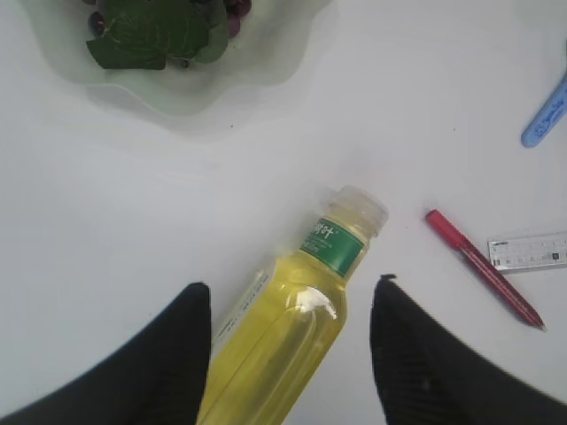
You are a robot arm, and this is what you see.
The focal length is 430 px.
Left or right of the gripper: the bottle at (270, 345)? I'm going with left.
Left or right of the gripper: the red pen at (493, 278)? I'm going with right.
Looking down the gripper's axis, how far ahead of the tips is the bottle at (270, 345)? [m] 0.123 m ahead.
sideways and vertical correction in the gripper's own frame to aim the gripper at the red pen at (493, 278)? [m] Go 0.163 m right and 0.112 m down.
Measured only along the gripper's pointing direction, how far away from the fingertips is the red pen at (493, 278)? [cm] The red pen at (493, 278) is 20.3 cm ahead.
